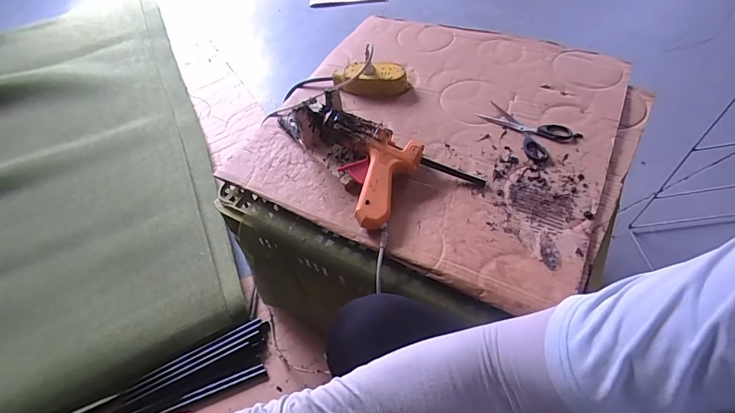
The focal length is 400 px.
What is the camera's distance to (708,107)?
53.84 inches

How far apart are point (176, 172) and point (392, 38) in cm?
64.4

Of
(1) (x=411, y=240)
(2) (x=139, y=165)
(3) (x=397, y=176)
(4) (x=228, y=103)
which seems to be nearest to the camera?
(1) (x=411, y=240)

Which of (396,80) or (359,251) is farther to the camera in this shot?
(396,80)

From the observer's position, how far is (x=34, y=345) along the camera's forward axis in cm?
79.7

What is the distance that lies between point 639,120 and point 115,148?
49.01 inches

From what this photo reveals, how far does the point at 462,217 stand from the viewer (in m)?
0.566

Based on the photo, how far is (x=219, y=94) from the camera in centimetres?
130.8

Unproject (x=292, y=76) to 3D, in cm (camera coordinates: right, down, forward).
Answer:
(-25.9, -45.0, 138.3)

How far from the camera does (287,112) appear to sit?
71.9 centimetres

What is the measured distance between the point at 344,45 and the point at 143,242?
0.631 meters

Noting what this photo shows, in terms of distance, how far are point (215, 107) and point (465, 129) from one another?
905 mm

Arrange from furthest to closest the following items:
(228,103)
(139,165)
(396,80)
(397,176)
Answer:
(228,103)
(139,165)
(396,80)
(397,176)

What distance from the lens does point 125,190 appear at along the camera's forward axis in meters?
1.028

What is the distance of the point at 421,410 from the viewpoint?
31.5cm

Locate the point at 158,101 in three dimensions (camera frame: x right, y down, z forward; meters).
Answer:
(-0.652, -0.327, 1.253)

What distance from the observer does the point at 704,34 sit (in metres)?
1.275

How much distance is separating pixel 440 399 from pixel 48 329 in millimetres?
871

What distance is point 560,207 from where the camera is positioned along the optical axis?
1.849ft

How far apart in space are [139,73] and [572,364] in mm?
1514

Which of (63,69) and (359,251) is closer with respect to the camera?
(359,251)

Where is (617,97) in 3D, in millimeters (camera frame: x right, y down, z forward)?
(427, -186, 685)

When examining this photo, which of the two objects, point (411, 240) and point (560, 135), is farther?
point (560, 135)
